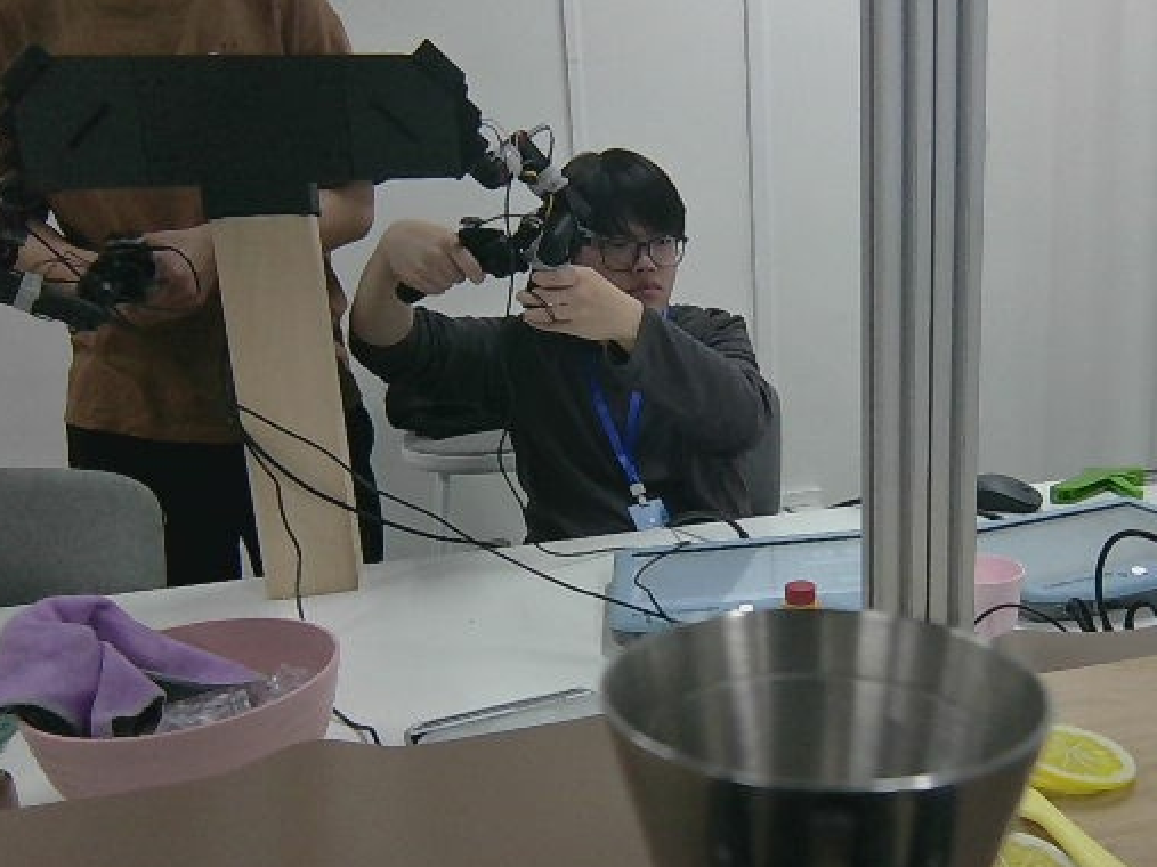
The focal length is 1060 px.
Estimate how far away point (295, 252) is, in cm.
105.8
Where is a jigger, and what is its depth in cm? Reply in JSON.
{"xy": [852, 824], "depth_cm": 15.0}
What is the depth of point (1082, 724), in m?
0.541
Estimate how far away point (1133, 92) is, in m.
2.373
